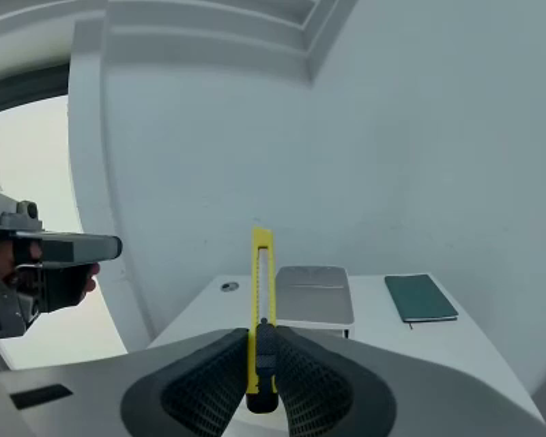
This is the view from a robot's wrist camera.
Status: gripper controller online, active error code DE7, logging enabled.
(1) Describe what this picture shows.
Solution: A black gripper holds a yellow utility knife upright in front of a white table with a grey container and a dark green notebook on it, while part of another handheld device shows at the left.
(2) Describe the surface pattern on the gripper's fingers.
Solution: The black fingers have a textured, mesh-like pattern of small repeated cells.
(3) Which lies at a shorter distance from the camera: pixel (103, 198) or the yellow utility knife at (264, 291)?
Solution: the yellow utility knife at (264, 291)
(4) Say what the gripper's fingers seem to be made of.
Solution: They seem to be made of black rubber or a soft plastic.
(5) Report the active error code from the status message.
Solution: DE7
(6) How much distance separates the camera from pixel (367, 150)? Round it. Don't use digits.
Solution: seventy-nine centimetres
